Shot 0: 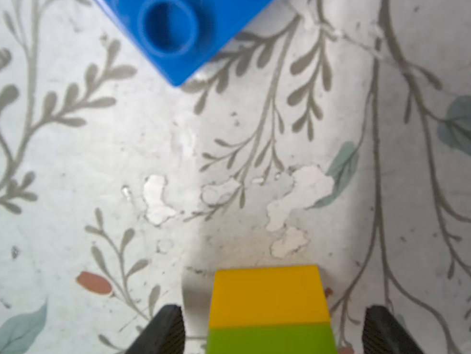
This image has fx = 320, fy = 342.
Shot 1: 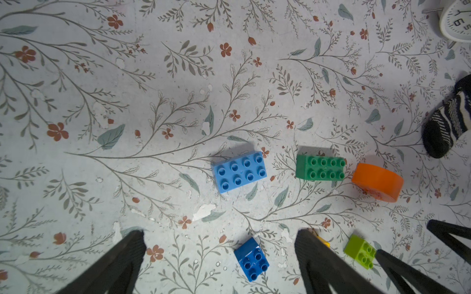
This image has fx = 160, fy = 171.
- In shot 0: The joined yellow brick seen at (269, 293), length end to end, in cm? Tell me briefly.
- About 3.2 cm.
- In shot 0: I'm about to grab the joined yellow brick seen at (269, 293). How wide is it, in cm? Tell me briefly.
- I'd say 1.7 cm.
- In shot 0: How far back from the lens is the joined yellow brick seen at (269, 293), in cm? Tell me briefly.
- Approximately 9.1 cm.
